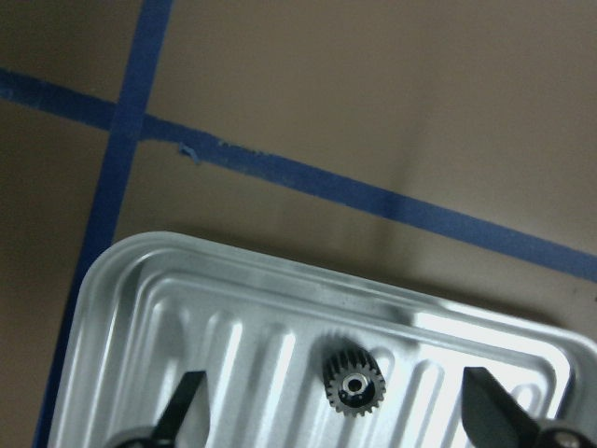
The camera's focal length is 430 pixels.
Sideways distance, fingertips to the small black toothed bearing gear, in centimetres? Answer in JSON. Use signs: + is right.
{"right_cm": 0.7}
vertical offset of the small black toothed bearing gear from the tool axis in the gripper frame, in centimetres? Answer in JSON. Use signs: + is down.
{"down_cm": -0.3}
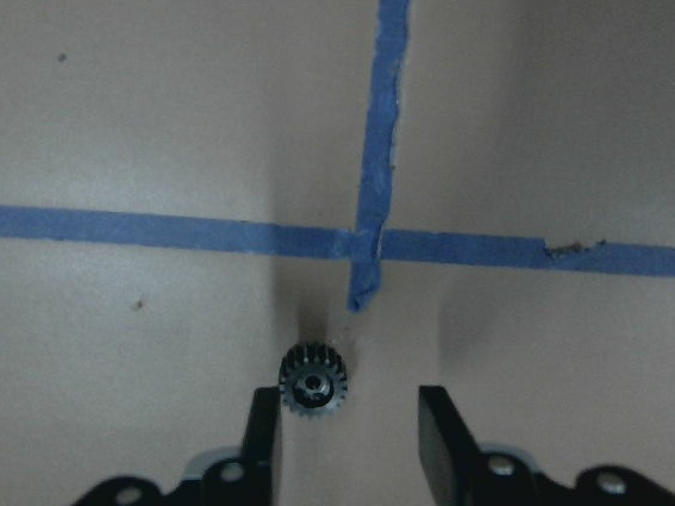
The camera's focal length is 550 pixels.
Sideways distance, fingertips to the small black toothed bearing gear, in centimetres? Answer in JSON. Use signs: + is right.
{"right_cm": -1.1}
vertical offset of the small black toothed bearing gear from the tool axis in the gripper frame, in centimetres? Answer in JSON. Use signs: + is down.
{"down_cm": -1.1}
